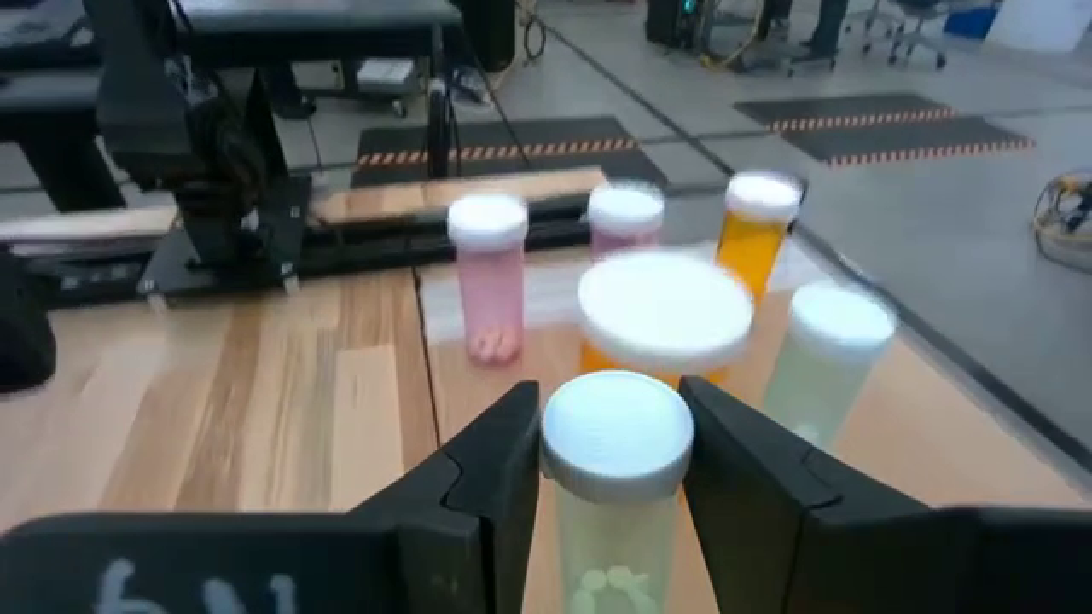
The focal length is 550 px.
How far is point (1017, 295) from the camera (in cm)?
193.7
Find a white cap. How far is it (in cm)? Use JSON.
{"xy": [618, 495], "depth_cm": 8.7}
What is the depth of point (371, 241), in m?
0.54
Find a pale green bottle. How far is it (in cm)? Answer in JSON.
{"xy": [618, 435], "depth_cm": 9.2}
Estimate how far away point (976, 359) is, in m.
1.65
